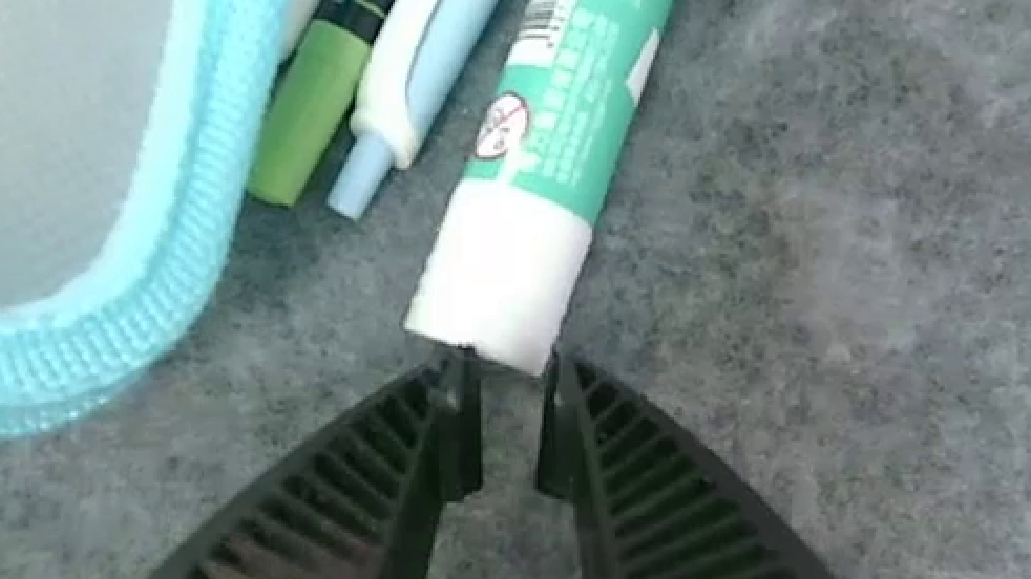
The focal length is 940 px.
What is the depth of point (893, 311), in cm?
14.9
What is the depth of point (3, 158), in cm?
12.6
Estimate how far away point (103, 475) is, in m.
0.125
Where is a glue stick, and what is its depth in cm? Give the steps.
Location: (572, 84)
Endpoints: (508, 56), (638, 104)
Size in the image = √((638 − 508)² + (104 − 56)²) = 139 px
True size ≈ 2.0 cm
Distance = focal length × true size ÷ size in the image = 940 × 2.0 ÷ 139 = 13.5 cm
